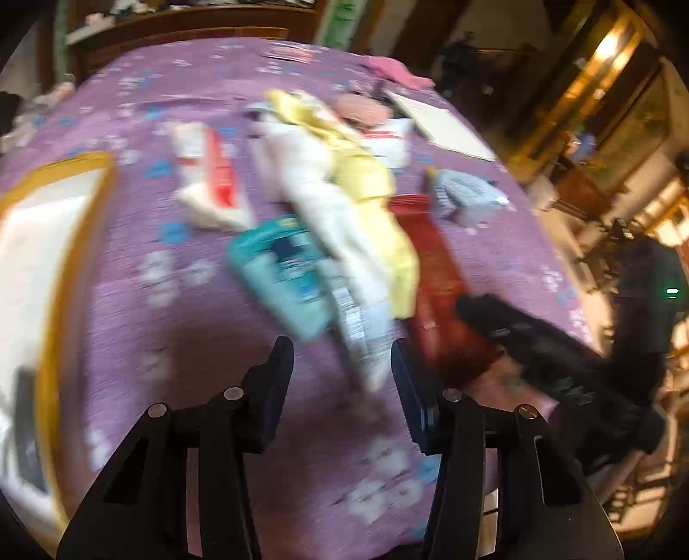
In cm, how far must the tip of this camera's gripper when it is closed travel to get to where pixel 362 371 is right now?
3.3

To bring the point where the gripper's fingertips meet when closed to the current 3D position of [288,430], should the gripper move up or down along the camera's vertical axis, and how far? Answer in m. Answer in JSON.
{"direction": "down", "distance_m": 0.050}

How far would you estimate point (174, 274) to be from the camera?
0.515ft

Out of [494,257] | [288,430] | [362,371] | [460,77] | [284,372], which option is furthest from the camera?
[460,77]

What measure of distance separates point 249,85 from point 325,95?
115mm

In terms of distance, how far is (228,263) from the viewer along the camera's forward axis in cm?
17.3

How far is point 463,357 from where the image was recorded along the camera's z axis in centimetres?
17.5

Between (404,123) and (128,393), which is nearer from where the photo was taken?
(128,393)

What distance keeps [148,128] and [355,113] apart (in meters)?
0.234

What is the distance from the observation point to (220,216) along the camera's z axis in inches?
6.55

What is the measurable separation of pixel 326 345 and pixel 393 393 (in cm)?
5.5

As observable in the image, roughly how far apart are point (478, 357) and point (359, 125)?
22.7 centimetres

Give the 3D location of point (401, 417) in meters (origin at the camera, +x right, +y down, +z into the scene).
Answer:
(0.039, 0.088, 0.154)

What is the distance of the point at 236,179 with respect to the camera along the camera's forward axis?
0.210 metres

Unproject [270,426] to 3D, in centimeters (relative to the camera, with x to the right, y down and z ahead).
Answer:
(-2.2, 4.4, 7.1)

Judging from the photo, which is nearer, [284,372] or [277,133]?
[284,372]

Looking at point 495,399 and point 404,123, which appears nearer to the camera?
point 495,399

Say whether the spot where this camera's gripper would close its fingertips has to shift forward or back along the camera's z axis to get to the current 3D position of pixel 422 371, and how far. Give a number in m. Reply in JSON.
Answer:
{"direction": "back", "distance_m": 0.043}

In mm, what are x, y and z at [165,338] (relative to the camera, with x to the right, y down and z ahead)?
(-109, 35, 137)

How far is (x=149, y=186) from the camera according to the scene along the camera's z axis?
0.590 ft

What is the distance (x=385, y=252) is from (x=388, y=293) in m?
0.030

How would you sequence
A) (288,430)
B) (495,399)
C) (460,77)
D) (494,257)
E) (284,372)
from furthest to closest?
(460,77) → (494,257) → (495,399) → (288,430) → (284,372)

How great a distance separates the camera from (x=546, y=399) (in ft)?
0.642

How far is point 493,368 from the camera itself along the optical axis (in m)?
0.194

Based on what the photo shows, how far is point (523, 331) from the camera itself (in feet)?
0.343

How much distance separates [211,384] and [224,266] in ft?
0.261

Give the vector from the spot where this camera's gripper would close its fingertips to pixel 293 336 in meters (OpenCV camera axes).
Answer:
(-0.030, -0.001, 0.032)
